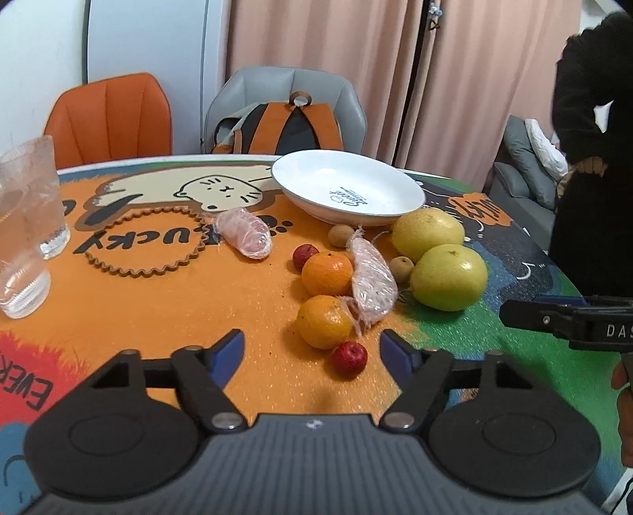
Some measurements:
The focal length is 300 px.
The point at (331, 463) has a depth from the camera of 4.7 centimeters.
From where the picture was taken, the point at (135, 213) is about 31.9 centimeters away.
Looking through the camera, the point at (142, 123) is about 80.3 centimeters away.
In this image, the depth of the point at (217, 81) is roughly 89.6 centimeters.
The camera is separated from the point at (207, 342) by 20.7 centimeters.
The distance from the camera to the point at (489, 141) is 168.6 centimeters.
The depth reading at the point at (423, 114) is 149.6 centimeters.
